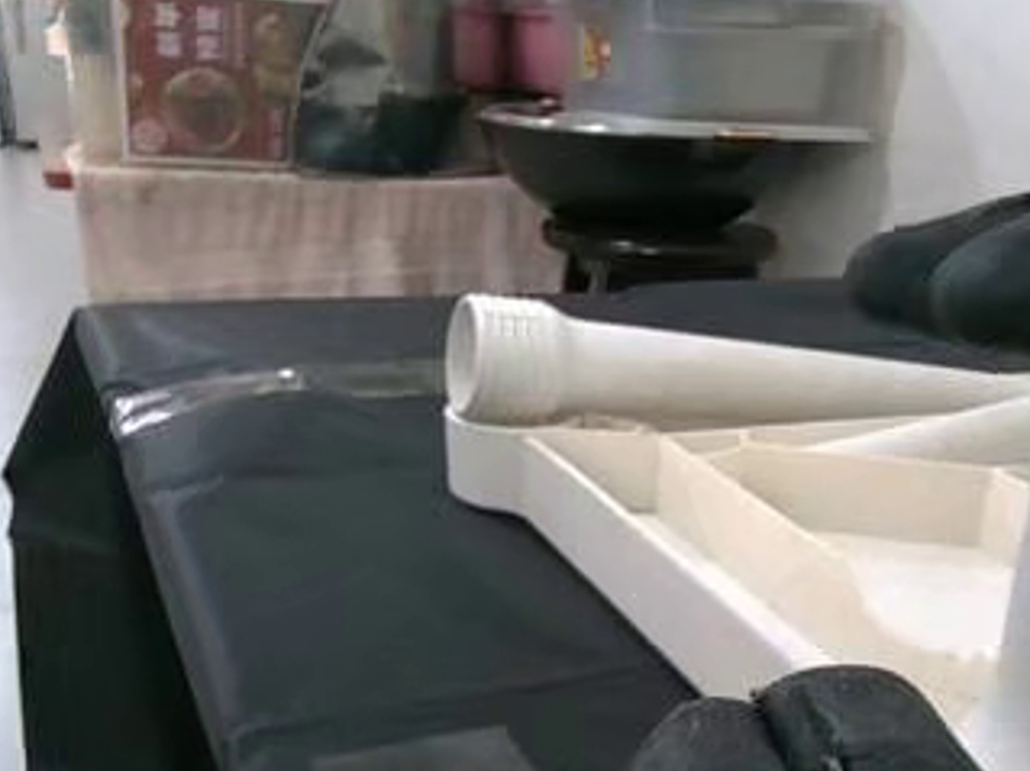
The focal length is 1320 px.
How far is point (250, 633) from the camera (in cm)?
43.0
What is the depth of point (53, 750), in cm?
92.0
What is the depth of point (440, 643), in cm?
42.8
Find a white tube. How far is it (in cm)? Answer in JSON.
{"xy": [527, 366], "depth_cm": 52.6}
